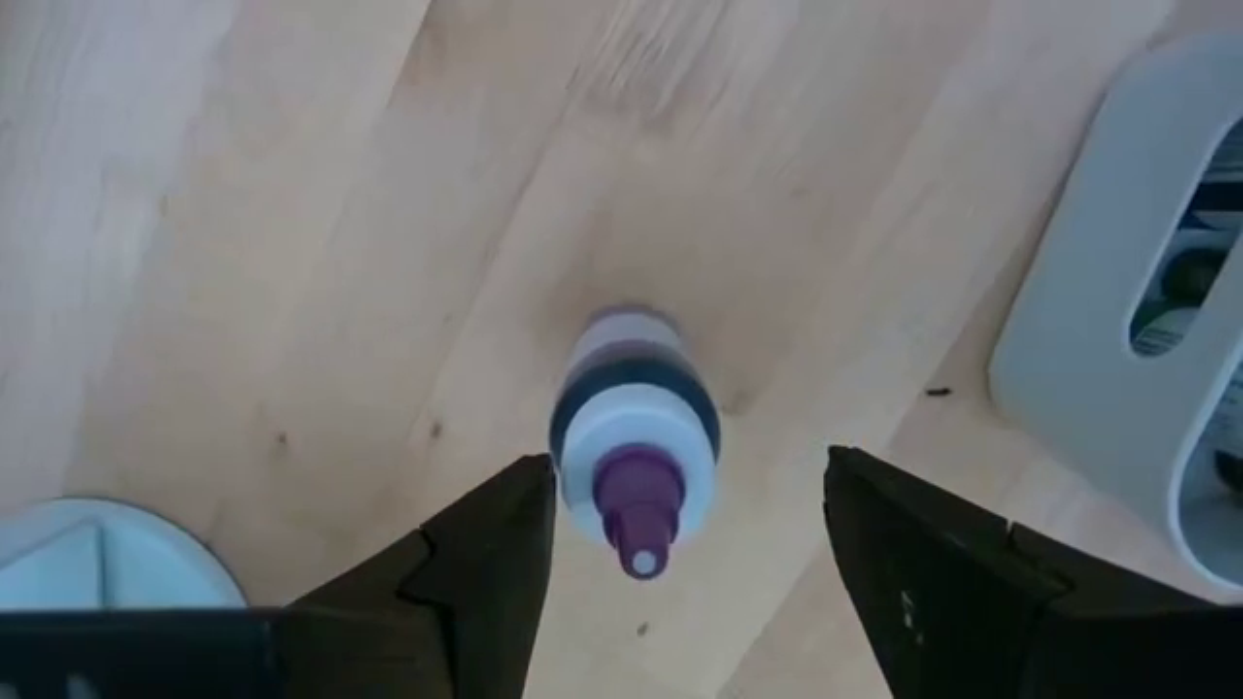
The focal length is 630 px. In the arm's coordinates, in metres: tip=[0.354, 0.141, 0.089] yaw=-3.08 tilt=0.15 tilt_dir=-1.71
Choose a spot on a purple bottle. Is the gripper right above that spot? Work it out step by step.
Purple bottle: at (638, 428)
Spot straight below the gripper: (685, 464)
Gap right in the image ≈ -0.008 m
Gap up in the image ≈ 0.012 m
Image right, in the arm's axes = (cos(yaw), sin(yaw)) = (cos(-3.08), sin(-3.08)) = (-0.998, -0.062)
Image up, in the arm's axes = (-sin(yaw), cos(yaw)) = (0.062, -0.998)
Move = gap right × image right + gap up × image up = -0.008 × (-0.998, -0.062) + 0.012 × (0.062, -0.998) = (0.009, -0.011) m
Target = tip + move = (0.354, 0.141) + (0.009, -0.011) = (0.363, 0.130) m
Length of the move = √(0.009² + (-0.011)²) = 0.014 m
Lined up (within 0.02 m)? 0.014 < 0.02, so yes
